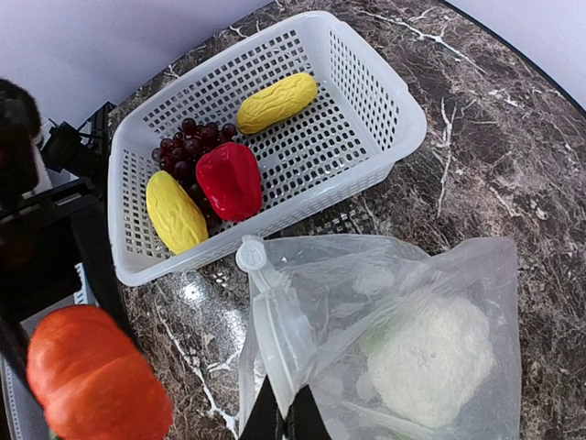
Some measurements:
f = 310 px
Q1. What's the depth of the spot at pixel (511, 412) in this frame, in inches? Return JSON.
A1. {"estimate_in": 7.7}

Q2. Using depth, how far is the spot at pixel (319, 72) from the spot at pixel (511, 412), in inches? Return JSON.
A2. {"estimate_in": 18.5}

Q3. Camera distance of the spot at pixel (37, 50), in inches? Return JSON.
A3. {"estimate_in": 18.3}

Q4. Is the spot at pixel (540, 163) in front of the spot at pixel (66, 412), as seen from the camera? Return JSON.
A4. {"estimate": false}

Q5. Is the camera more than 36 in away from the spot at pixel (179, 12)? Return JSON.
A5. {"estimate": false}

